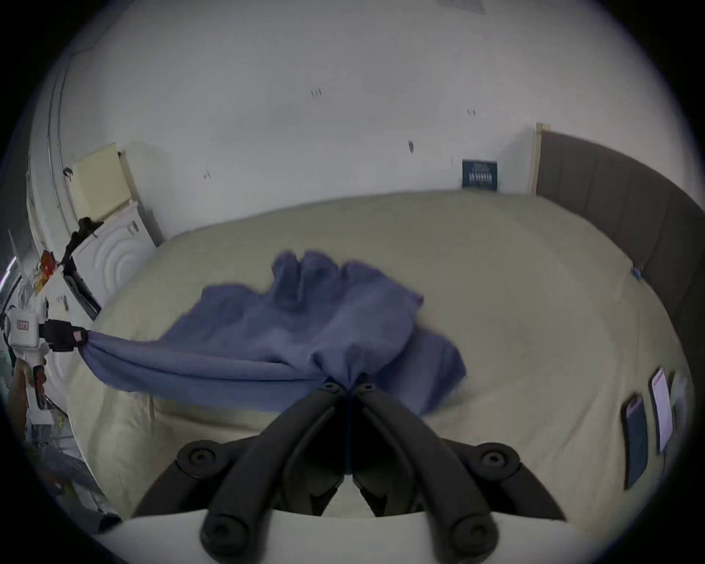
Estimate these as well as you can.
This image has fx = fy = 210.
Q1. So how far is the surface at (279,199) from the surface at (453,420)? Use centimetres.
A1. roughly 99.0 centimetres

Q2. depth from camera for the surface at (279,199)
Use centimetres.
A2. roughly 87.9 centimetres

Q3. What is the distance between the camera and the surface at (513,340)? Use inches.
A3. roughly 8.3 inches

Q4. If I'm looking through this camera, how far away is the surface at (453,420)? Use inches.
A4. roughly 6.4 inches

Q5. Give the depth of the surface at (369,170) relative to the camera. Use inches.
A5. roughly 30.7 inches

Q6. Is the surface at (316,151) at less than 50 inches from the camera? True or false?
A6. true

